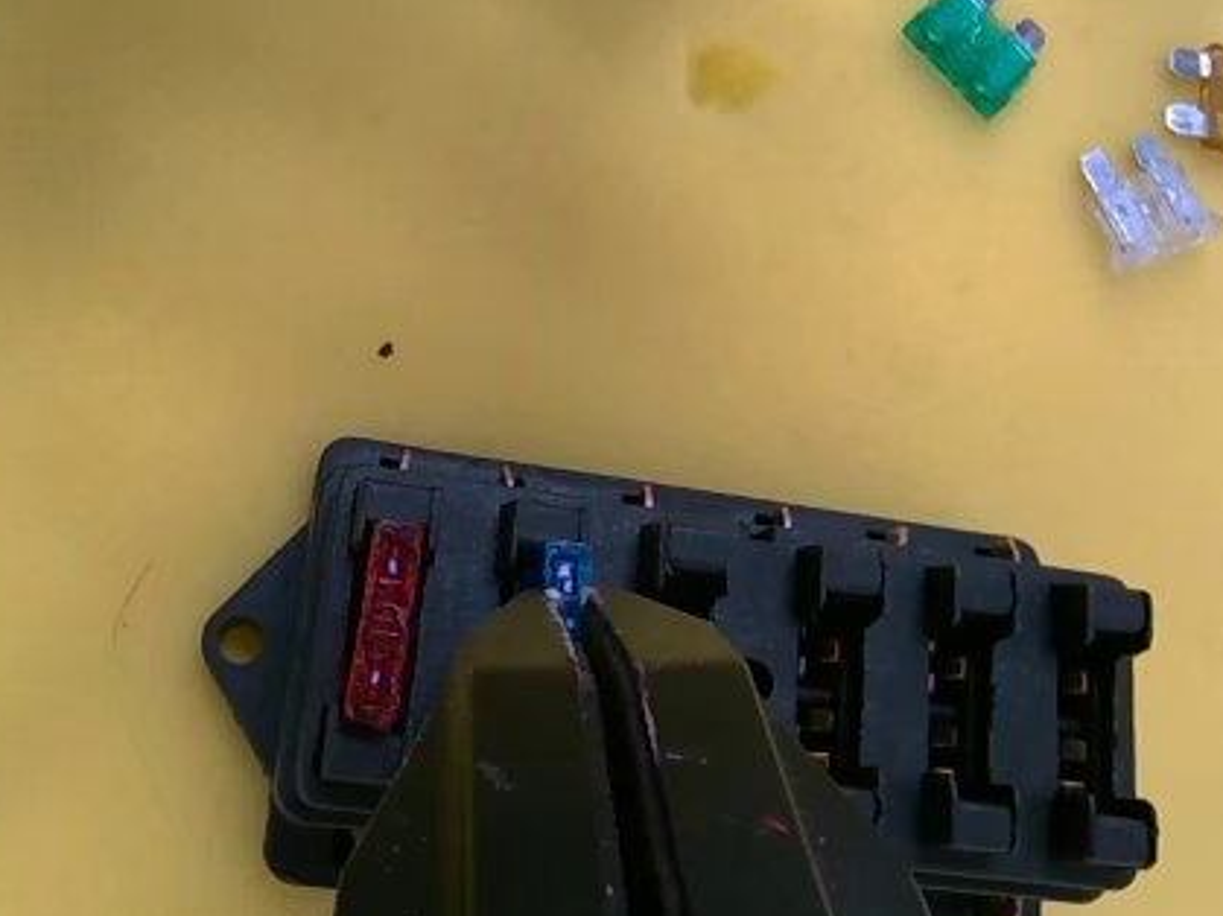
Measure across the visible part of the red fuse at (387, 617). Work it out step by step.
Actual size ≈ 2.1 cm
Edge pixels: (370, 727), (402, 522)
Apparent size = √((402 - 370)² + (727 - 522)²) = 207 px
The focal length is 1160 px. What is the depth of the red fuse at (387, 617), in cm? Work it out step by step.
Distance from the camera = focal length × actual size / apparent size = 1160 × 2.1 / 207 = 11.8 cm
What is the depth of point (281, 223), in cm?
14.2
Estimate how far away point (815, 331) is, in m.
0.154
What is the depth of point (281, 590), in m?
0.130
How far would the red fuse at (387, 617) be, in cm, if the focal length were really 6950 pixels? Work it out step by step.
Distance from the camera = focal length × actual size / apparent size = 6950 × 2.1 / 207 = 70.5 cm
